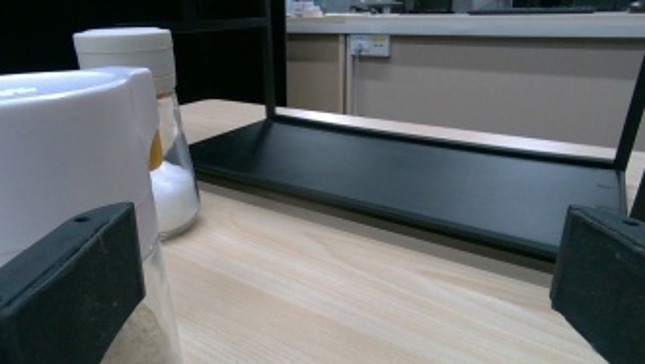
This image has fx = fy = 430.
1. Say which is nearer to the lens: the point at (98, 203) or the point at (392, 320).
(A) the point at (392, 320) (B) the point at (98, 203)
(B) the point at (98, 203)
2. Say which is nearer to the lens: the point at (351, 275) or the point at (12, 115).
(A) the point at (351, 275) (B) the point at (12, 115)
(B) the point at (12, 115)
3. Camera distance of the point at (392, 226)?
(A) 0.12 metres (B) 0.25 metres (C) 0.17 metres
(B) 0.25 metres
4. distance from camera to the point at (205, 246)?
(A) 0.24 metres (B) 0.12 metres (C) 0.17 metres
(A) 0.24 metres
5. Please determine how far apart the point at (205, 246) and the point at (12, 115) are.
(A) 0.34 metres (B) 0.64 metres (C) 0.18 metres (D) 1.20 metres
(C) 0.18 metres
